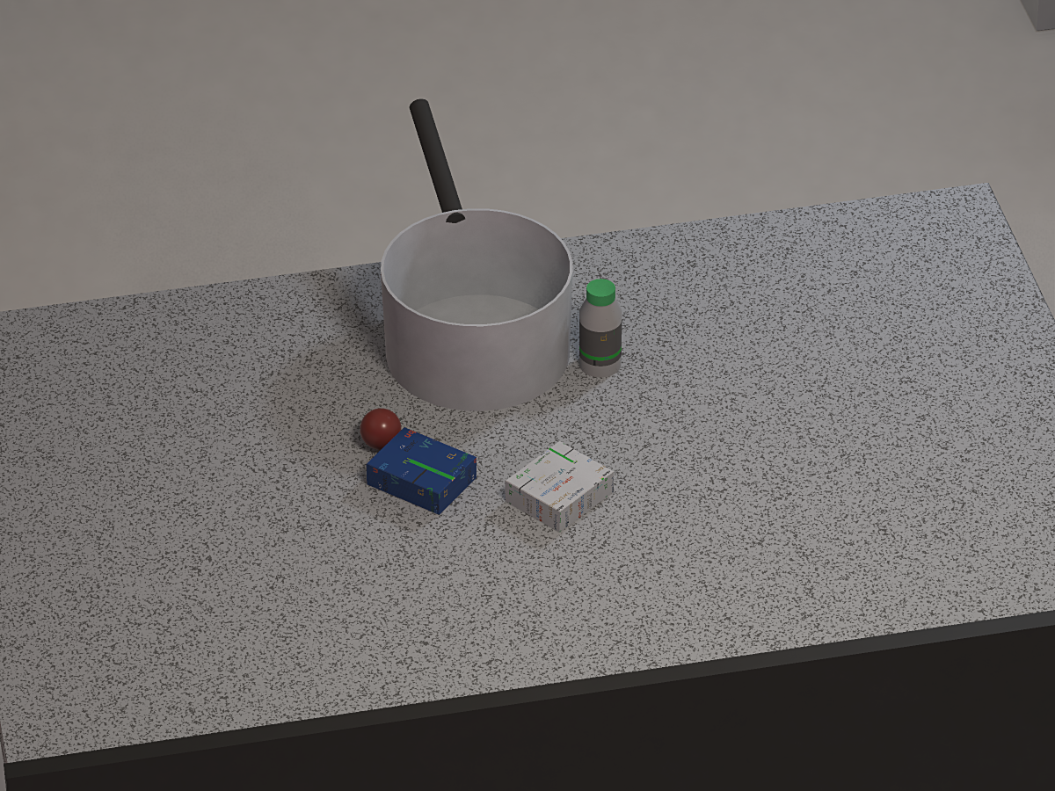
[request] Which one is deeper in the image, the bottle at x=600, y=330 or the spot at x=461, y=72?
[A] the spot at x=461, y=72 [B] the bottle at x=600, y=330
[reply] A
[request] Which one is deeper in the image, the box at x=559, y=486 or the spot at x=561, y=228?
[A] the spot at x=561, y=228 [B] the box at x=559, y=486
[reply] A
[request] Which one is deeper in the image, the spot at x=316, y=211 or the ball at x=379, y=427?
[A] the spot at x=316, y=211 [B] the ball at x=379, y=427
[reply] A
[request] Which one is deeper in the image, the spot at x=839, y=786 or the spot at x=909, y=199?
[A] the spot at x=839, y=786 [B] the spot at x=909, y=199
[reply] B
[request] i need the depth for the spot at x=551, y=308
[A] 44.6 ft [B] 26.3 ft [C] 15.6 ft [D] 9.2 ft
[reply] C
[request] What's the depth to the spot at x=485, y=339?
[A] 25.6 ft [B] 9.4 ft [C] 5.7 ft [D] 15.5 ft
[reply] D
